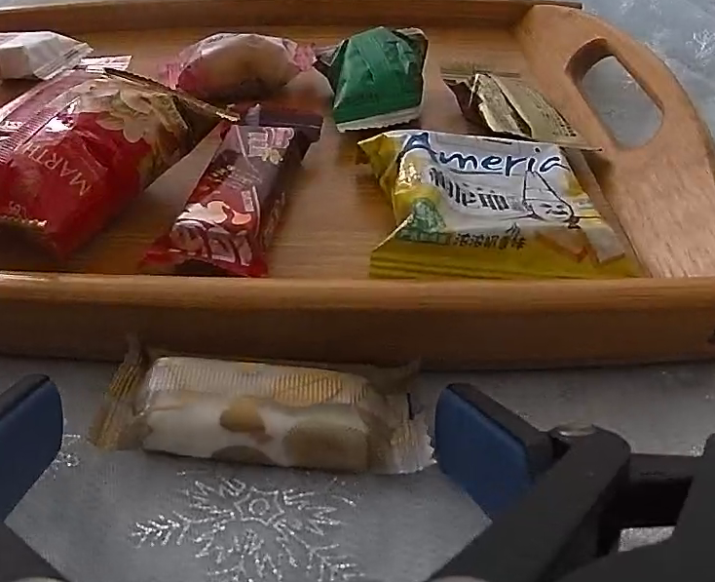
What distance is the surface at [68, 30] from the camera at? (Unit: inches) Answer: 14.2 in.
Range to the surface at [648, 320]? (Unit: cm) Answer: 17.5 cm.
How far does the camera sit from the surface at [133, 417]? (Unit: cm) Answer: 16.1 cm.
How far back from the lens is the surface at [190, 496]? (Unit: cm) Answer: 15.2 cm.
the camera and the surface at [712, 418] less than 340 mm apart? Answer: Yes.
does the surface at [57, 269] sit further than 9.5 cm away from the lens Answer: Yes.
